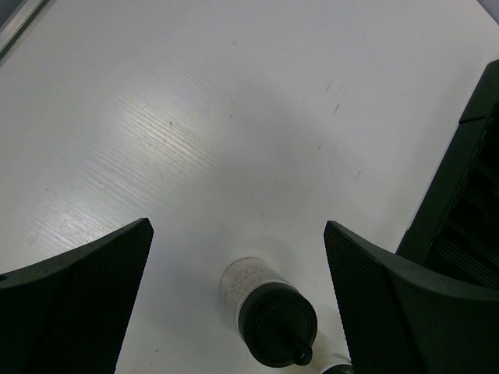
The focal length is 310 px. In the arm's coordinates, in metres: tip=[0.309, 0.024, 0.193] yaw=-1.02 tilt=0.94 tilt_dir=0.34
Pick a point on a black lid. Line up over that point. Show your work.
Black lid: pixel (277, 319)
Where the gripper would land: (196, 209)
Error right in the image ≈ 0.051 m
Error up in the image ≈ -0.081 m
Image right, in the arm's axes = (cos(yaw), sin(yaw)) = (cos(-1.02), sin(-1.02)) = (0.523, -0.852)
Image up, in the arm's axes = (-sin(yaw), cos(yaw)) = (0.852, 0.523)
Move = error right × image right + error up × image up = 0.051 × (0.523, -0.852) + (-0.081) × (0.852, 0.523) = (-0.042, -0.086) m
Goal = tip + move = (0.309, 0.024) + (-0.042, -0.086) = (0.267, -0.062) m
Length of the move = √((-0.042)² + (-0.086)²) = 0.096 m
Already lined up (within 0.02 m)? 0.096 ≥ 0.02, so no
